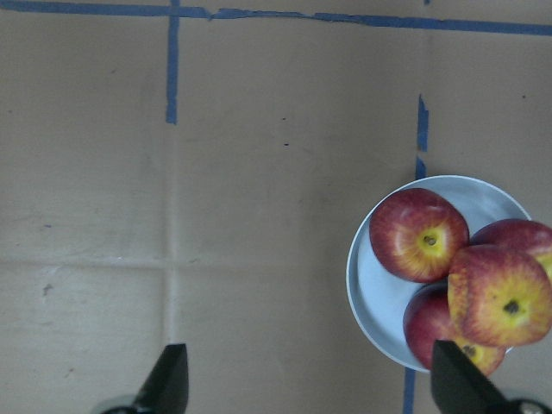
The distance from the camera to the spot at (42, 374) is 15 in.
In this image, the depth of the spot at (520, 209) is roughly 14 in.
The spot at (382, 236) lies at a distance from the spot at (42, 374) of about 14 in.
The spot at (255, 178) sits 15 in from the camera.
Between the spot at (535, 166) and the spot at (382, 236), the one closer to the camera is the spot at (382, 236).
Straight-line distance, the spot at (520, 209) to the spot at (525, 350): 6 in.
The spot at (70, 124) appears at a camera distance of 15 in.
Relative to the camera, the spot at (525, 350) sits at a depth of 15 in.
